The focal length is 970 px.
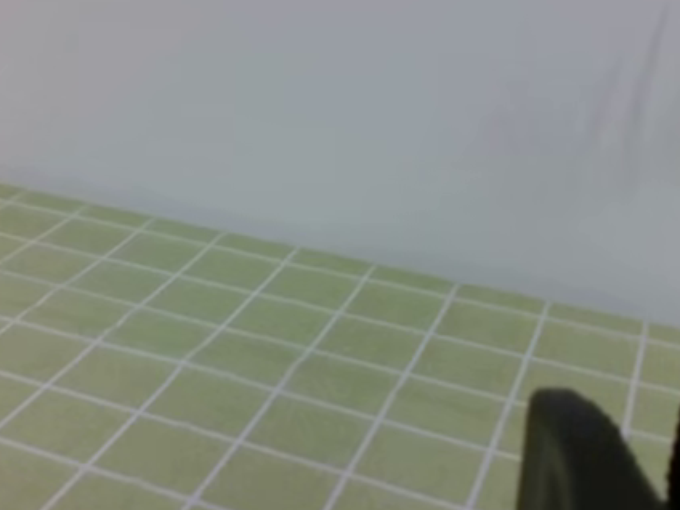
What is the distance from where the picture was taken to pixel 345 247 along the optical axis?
0.569m

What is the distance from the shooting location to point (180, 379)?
1.450 feet

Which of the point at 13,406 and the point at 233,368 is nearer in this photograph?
the point at 13,406

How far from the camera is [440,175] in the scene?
0.531 metres

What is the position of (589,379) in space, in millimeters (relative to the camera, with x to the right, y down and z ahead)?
(116, 58, 466)

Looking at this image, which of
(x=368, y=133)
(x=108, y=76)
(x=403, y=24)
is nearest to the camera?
(x=403, y=24)

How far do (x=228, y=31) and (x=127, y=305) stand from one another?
0.162 meters

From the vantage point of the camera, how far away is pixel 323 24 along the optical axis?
515 millimetres

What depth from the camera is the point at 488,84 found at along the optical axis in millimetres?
500

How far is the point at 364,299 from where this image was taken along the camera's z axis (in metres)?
0.522

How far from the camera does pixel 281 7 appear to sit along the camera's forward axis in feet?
1.702

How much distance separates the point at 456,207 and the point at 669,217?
10.6cm

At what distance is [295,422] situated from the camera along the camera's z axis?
419mm

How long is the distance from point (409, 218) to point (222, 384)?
6.37 inches

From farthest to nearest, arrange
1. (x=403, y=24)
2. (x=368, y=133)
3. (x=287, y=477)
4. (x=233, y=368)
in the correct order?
(x=368, y=133), (x=403, y=24), (x=233, y=368), (x=287, y=477)

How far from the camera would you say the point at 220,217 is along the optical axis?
23.31 inches

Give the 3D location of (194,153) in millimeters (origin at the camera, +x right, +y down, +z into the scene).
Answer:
(-87, -61, 579)

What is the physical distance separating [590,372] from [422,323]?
0.278ft

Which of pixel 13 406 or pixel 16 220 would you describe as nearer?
pixel 13 406

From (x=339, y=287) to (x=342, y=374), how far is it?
86 mm

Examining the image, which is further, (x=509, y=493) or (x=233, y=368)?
(x=233, y=368)

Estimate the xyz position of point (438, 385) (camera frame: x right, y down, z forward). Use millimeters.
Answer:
(45, 60, 452)

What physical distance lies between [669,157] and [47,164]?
14.70 inches
